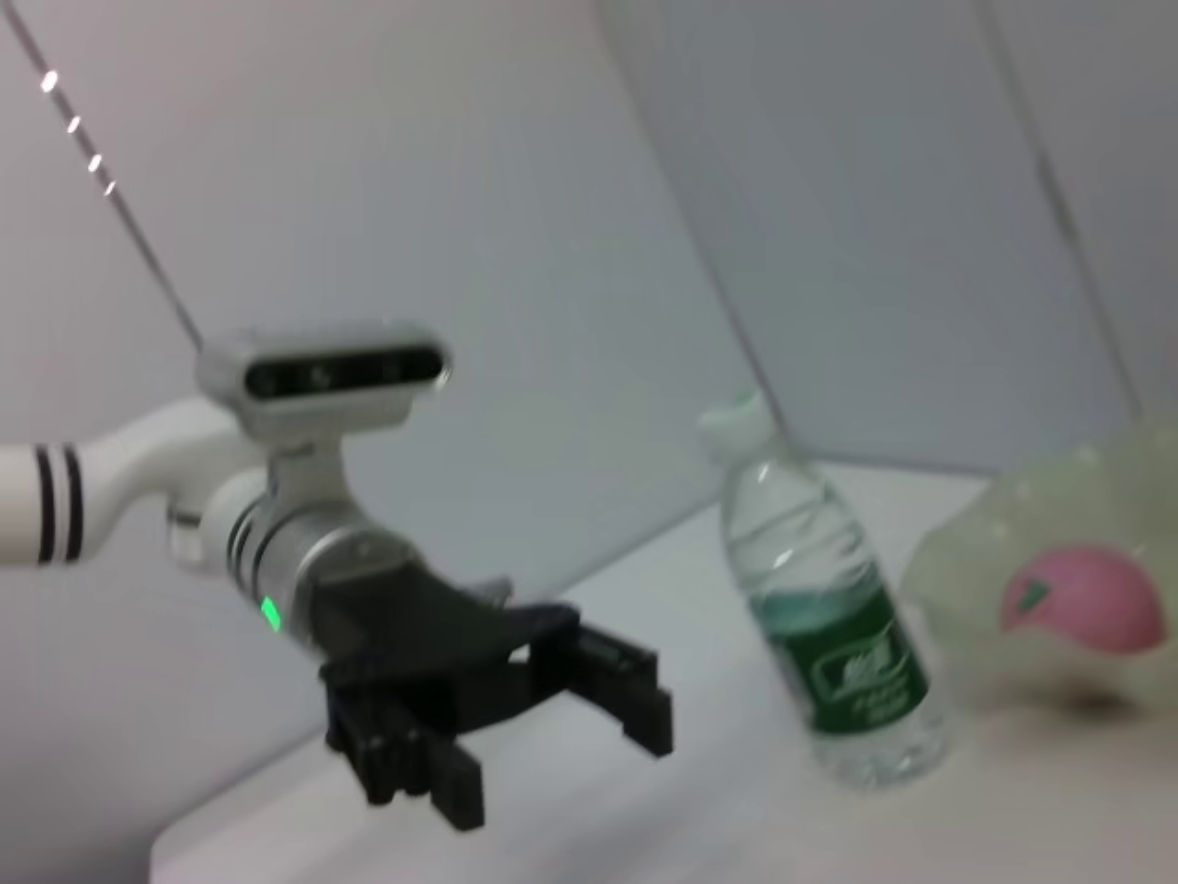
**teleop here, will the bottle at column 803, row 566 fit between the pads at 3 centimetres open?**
no

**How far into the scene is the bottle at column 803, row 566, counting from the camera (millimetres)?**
465 millimetres

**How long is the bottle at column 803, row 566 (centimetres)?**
17.8 centimetres

